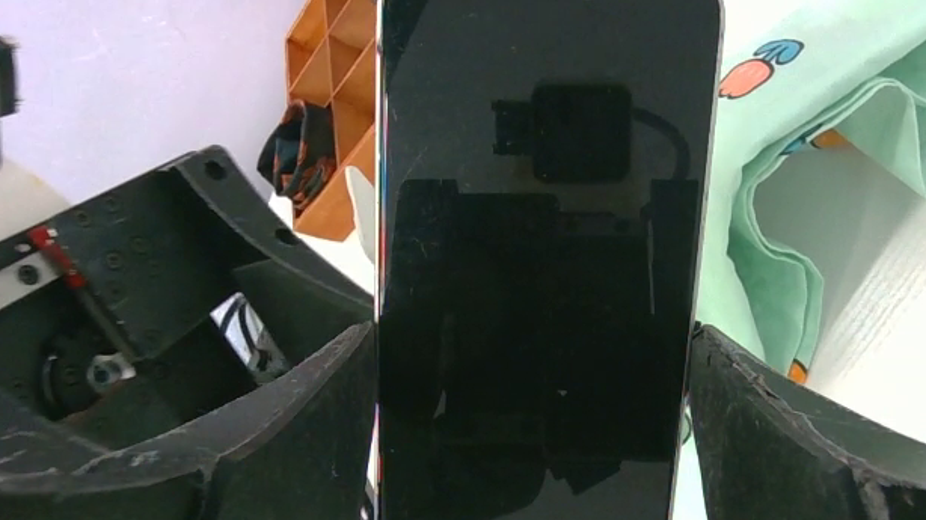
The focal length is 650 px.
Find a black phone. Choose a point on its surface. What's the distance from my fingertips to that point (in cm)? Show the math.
Where the fingertips would meet: pixel (535, 338), depth ~ 15.0 cm
Black phone: pixel (548, 73), depth ~ 13.2 cm
Ahead = object depth - fingertip depth = 13.2 - 15.0 = -1.8 cm
Right of the fingertips ~ 0.3 cm
Down from the fingertips ~ -5.5 cm
Straight-line distance = sqrt(ahead**2 + right**2 + down**2) = sqrt((-1.8)**2 + 0.3**2 + (-5.5)**2) = 5.8 cm
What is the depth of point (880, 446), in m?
0.079
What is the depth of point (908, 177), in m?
0.230
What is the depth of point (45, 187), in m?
0.196
